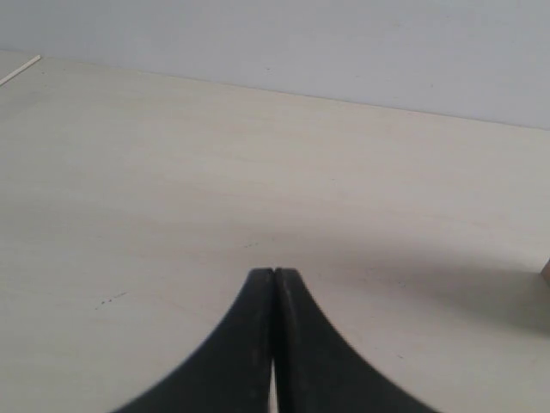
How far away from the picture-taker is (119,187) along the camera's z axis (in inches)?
16.95

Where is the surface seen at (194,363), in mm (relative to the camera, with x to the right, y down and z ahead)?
(-13, 30, 72)

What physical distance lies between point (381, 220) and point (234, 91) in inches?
13.06

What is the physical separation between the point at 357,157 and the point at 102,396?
0.385 meters

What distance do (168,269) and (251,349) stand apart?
0.289 metres

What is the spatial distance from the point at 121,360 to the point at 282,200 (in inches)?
8.72

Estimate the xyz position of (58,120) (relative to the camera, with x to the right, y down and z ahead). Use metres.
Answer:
(-0.261, -0.081, 0.520)

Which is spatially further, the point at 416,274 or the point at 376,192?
the point at 376,192

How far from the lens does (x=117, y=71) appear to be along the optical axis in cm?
65.8

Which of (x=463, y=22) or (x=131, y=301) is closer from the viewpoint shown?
(x=131, y=301)

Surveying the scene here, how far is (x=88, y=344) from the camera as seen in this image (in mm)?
290

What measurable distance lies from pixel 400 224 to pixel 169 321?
0.813ft

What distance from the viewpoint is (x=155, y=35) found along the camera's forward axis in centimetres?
63.0

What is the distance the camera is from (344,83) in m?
0.656

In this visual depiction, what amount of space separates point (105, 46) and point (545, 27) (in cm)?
63.0

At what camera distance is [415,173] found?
0.522 metres

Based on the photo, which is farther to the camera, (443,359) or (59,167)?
(59,167)

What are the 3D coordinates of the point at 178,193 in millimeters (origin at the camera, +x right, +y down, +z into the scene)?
(-98, 6, 435)

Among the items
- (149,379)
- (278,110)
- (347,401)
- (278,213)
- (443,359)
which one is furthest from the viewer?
(278,110)

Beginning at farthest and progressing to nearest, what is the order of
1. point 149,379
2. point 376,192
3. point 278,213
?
point 376,192, point 278,213, point 149,379

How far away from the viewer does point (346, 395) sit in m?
0.063

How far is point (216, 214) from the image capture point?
16.32 inches

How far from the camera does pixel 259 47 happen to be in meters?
0.630
